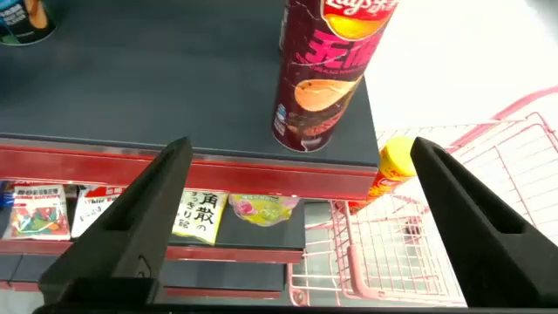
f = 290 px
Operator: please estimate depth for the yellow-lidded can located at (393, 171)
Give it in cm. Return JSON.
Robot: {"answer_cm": 45.3}
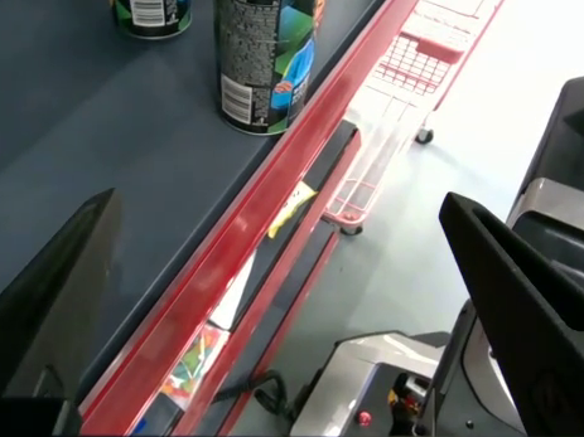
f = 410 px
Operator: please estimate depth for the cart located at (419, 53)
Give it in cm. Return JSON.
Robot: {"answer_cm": 80.0}
